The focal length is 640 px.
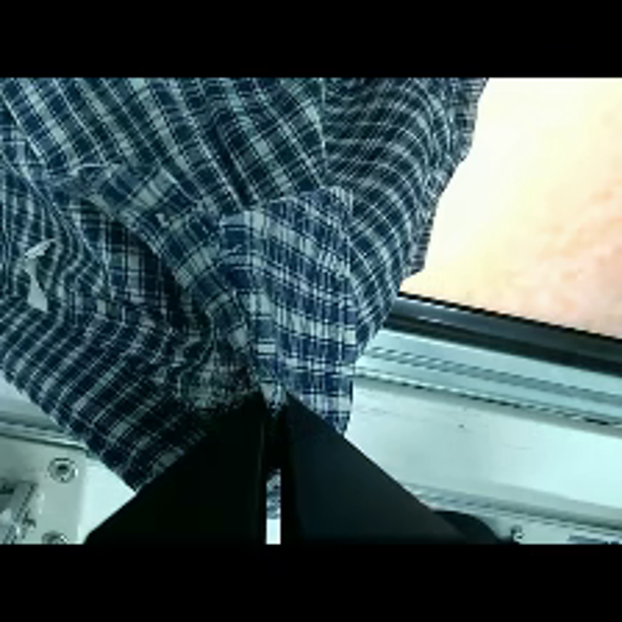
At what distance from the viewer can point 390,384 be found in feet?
1.49

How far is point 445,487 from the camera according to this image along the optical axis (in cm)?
49.1

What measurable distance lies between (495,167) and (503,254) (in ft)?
0.18

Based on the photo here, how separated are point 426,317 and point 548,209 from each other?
0.10 m

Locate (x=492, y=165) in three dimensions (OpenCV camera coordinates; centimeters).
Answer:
(13.7, -11.1, 39.2)

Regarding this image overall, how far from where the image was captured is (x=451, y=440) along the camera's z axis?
0.47 meters

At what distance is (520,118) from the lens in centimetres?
38.1

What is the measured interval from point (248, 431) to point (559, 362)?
37.7 cm

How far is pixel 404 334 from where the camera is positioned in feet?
1.43

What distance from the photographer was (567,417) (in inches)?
18.34

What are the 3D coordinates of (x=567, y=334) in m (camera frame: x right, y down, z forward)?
(0.205, -0.007, 0.439)

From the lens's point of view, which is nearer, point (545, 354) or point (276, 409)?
point (276, 409)

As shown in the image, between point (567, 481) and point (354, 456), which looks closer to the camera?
point (354, 456)

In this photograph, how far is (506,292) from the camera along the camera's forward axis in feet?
1.40

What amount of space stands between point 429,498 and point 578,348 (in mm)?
157

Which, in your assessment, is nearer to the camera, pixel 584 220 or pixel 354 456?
pixel 354 456

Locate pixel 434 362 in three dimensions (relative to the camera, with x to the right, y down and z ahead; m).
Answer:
(0.116, 0.012, 0.447)

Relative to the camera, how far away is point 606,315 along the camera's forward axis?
1.419 ft

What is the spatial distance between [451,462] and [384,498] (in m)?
0.40

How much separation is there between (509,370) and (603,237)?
0.347 ft

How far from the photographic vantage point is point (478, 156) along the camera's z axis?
390 millimetres
